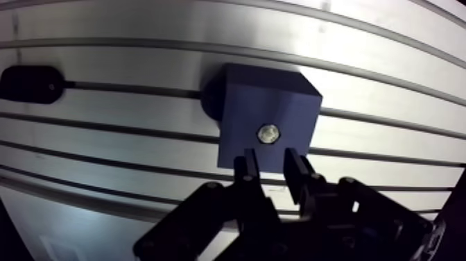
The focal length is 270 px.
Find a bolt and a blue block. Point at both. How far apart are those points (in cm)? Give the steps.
Bolt: at (268, 133), depth ≈ 20.8 cm
Blue block: at (243, 104), depth ≈ 19.7 cm
Gap in the image plane ≈ 3.0 cm
Depth gap = 20.8 − 19.7 = 1.1 cm
Distance = √(gap in the image plane² + depth gap²) = √(3.0² + 1.1²) = 3.2 cm
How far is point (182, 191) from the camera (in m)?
0.33
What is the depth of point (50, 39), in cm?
24.5
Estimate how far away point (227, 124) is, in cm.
20.5
